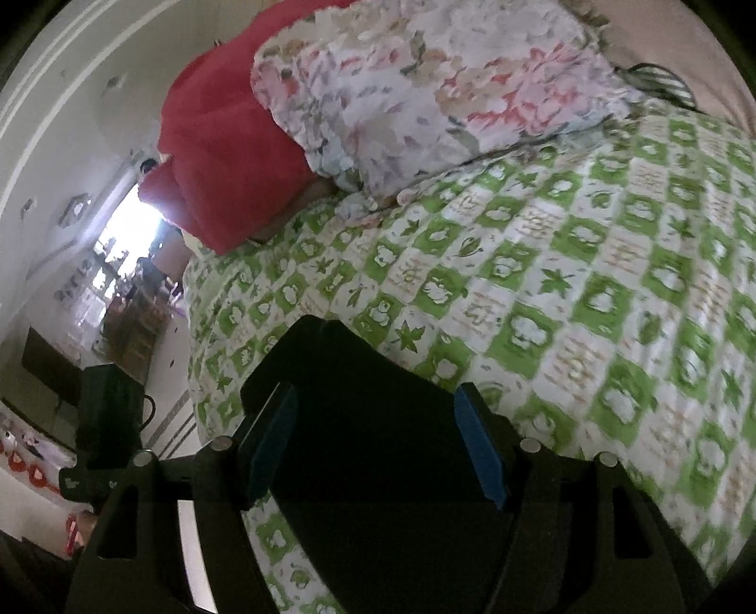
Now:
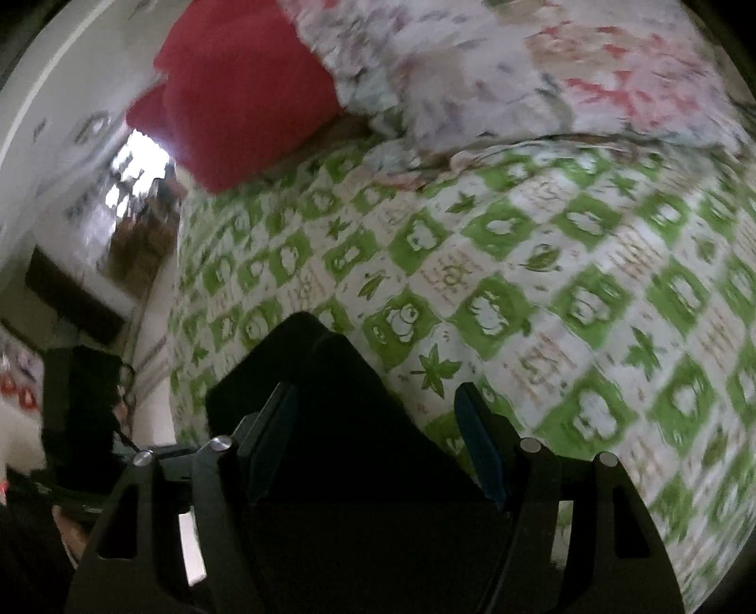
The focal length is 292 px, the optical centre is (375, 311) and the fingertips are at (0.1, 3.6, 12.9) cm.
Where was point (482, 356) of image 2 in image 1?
[437, 317]
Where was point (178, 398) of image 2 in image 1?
[207, 423]
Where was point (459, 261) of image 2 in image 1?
[413, 265]
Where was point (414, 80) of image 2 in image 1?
[361, 143]
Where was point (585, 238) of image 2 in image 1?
[498, 224]
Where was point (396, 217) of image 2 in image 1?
[365, 247]
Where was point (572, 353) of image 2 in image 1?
[500, 298]
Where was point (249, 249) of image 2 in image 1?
[255, 294]
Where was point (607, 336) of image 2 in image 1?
[523, 280]
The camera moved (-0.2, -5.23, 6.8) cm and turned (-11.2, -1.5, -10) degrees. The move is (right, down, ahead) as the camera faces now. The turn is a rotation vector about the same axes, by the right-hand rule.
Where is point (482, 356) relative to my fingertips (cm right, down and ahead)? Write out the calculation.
In image 1: (437, 317)
Lens distortion: small
Without the rotation = (437, 317) rotated by (11.2, 1.5, 10) degrees = (449, 271)
Parallax in y = 271 − 356 = -85 px
Pixels from centre = 271 − 311 = -40 px
Depth = (focal length × move down − pixels from centre × move ahead) ÷ parallax = (292 × (-5.23) − (-40) × 6.8) ÷ (-85) = (-1527.16 − (-272)) ÷ (-85) = -1255.16 ÷ (-85) = 14.8 cm
Right of the camera ≈ 5.8 cm
Down from the camera ≈ 2.5 cm
From the fingertips = (right, down, depth) − fingertips = (5.8, 2.5, 14.8) − (0.1, 3.6, 12.9) = (5.7, -1.1, 1.9) cm
Is that point where the fingertips would close? no
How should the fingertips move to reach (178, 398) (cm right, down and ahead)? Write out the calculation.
In image 1: (207, 423)
Lens distortion: large, but it mostly cancels out here
Without the rotation = (207, 423) rotated by (11.2, 1.5, 10) degrees = (213, 333)
Parallax in y = 333 − 398 = -65 px
Pixels from centre = 333 − 311 = 22 px
Depth = (focal length × move down − pixels from centre × move ahead) ÷ parallax = (292 × (-5.23) − 22 × 6.8) ÷ (-65) = (-1527.16 − 149.6) ÷ (-65) = -1676.76 ÷ (-65) = 25.8 cm
Right of the camera ≈ -21.8 cm
Down from the camera ≈ 9.7 cm
From the fingertips = (right, down, depth) − fingertips = (-21.8, 9.7, 25.8) − (0.1, 3.6, 12.9) = (-21.9, 6.1, 12.9) cm
Is that point where the fingertips would close? no
